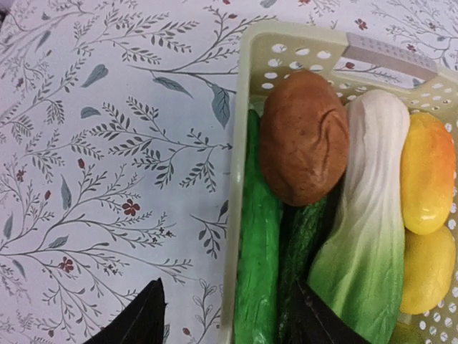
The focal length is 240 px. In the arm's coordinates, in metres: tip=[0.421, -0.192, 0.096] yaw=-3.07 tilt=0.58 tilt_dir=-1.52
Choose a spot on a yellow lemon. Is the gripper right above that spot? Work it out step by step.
Yellow lemon: pixel (430, 254)
Where the gripper would land: (226, 249)
Error right in the image: about 0.150 m
Error up in the image: about -0.007 m
Image right, in the arm's axes = (cos(yaw), sin(yaw)) = (cos(-3.07), sin(-3.07)) = (-0.997, -0.072)
Image up, in the arm's axes = (-sin(yaw), cos(yaw)) = (0.072, -0.997)
Move = error right * image right + error up * image up = 0.150 * (-0.997, -0.072) + (-0.007) * (0.072, -0.997) = (-0.150, -0.004) m
New position = tip + move = (0.421, -0.192) + (-0.150, -0.004) = (0.271, -0.196) m
Distance to move = sqrt((-0.150)^2 + (-0.004)^2) = 0.150 m
Lined up (within 0.02 m)? 0.150 >= 0.02, so no
